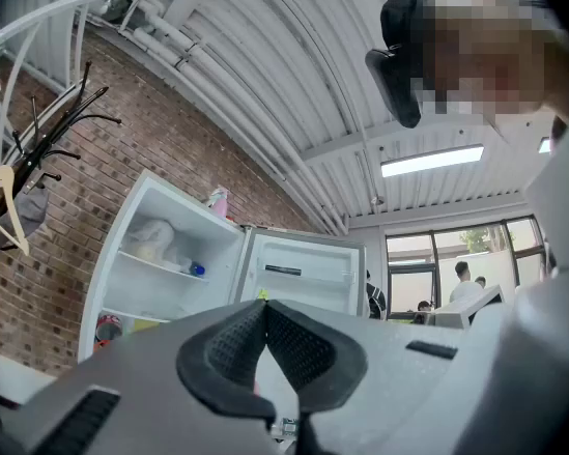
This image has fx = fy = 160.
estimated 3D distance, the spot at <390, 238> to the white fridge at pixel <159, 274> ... 362 centimetres
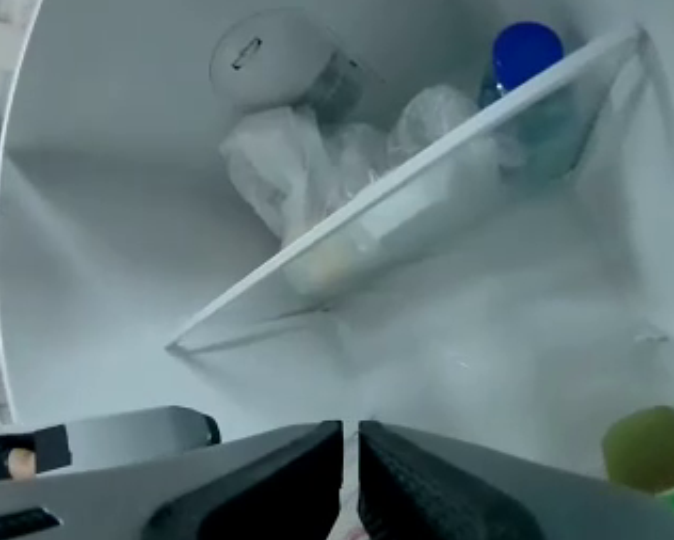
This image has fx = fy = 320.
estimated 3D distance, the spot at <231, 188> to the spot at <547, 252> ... 42 centimetres
